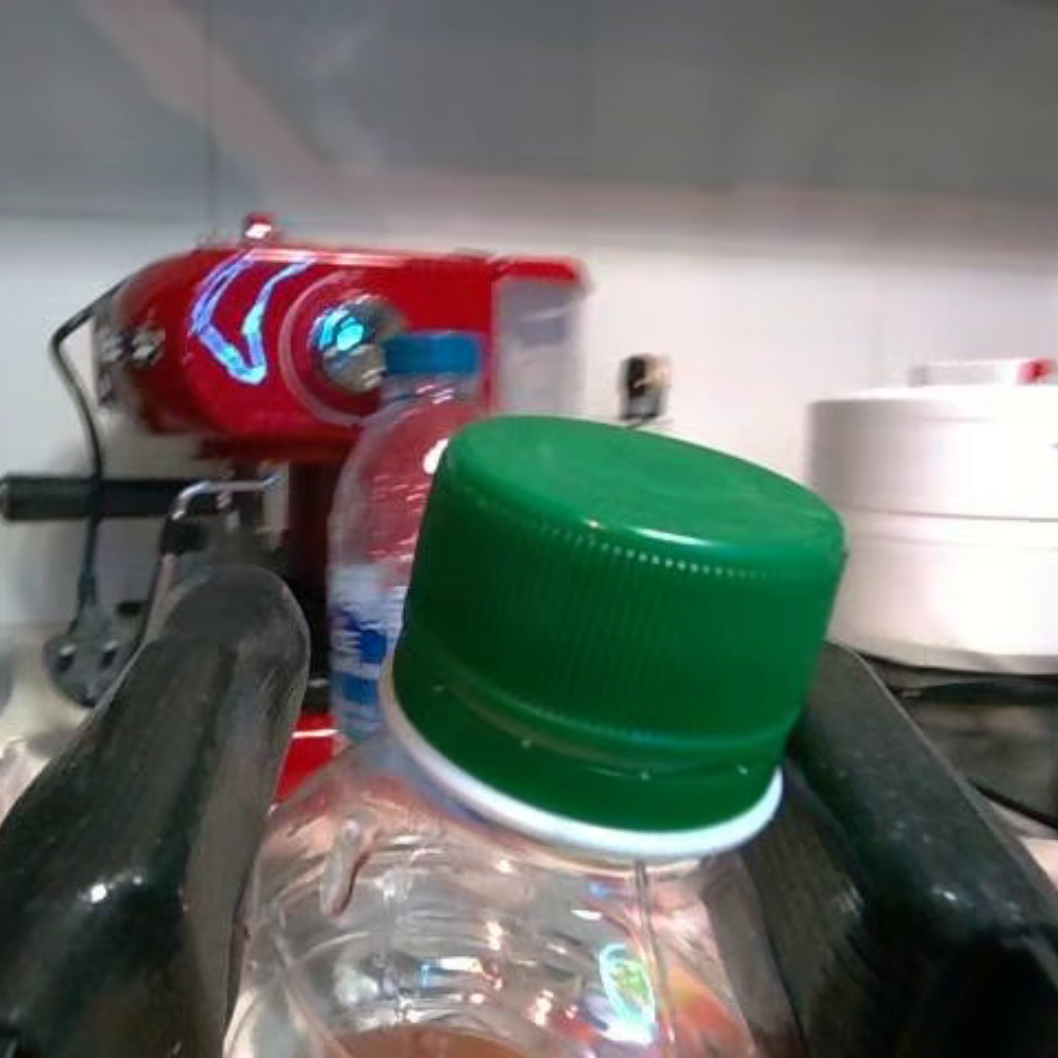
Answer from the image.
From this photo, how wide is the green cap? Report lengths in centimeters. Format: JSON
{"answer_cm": 2.9}
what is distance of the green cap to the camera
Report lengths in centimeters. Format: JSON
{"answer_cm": 5.7}
